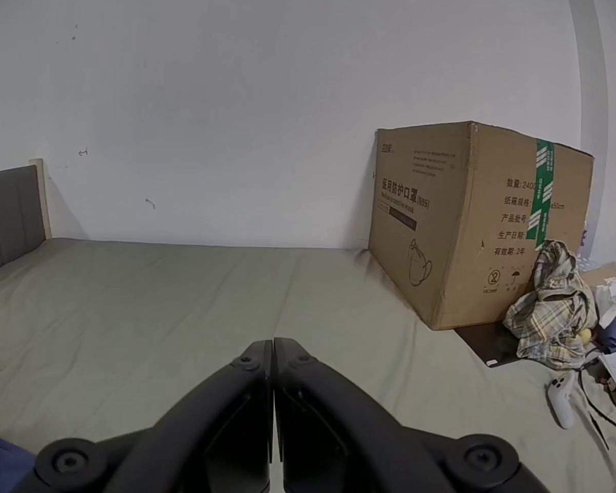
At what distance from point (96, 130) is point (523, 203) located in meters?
1.504

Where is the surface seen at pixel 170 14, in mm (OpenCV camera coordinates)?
(-530, -913, 809)

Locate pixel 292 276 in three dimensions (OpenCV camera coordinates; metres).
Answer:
(-0.049, 0.095, 0.921)

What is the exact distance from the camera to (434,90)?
3.383ft

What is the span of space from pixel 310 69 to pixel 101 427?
3.934ft

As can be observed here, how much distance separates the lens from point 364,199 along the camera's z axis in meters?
1.168

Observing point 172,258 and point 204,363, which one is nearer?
point 204,363

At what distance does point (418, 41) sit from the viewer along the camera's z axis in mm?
951

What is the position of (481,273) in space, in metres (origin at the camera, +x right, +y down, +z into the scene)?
(0.423, 0.075, 0.634)

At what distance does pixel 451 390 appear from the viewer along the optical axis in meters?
0.478

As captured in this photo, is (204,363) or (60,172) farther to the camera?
(60,172)

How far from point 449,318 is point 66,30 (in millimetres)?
1831

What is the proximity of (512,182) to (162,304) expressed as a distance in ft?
2.988

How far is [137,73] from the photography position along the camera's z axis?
2.883 ft

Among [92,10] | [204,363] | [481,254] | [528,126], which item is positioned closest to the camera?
[204,363]

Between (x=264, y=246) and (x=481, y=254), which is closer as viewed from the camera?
(x=481, y=254)

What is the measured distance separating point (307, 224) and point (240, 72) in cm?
65.5

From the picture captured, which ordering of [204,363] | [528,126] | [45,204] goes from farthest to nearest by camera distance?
[528,126] → [45,204] → [204,363]

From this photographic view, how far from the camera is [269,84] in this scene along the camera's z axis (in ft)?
3.172

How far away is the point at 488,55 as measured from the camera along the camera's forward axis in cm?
98.5

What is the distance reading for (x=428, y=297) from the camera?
718mm

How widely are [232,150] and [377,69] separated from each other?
0.661 meters

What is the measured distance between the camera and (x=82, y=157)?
0.959 metres
